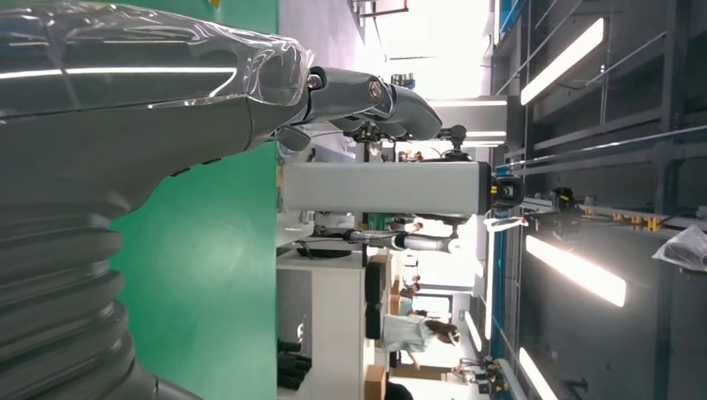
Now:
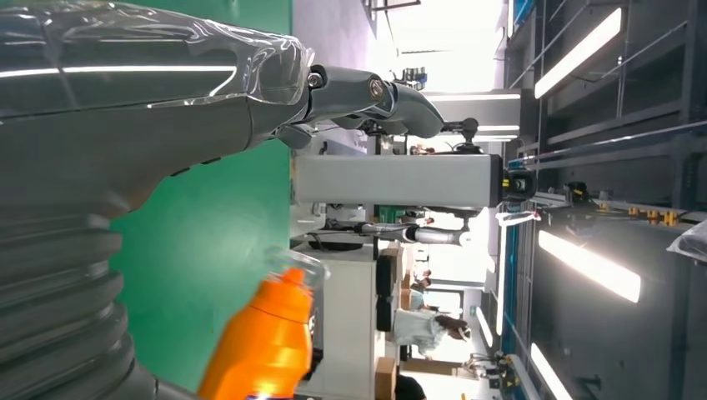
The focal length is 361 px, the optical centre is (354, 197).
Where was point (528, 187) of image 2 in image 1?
[516, 194]
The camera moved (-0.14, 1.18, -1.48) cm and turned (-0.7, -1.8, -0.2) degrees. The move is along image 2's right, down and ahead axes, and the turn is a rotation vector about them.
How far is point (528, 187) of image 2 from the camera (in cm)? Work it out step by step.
Match in image 1: (516, 194)
Lens distortion: small
Corrected for the turn = (516, 194) rotated by (0.7, 1.8, 0.2) degrees = (530, 190)
Shift in y = 190 - 187 = 3 px, too small to triangulate
Depth ≈ 164.4 cm
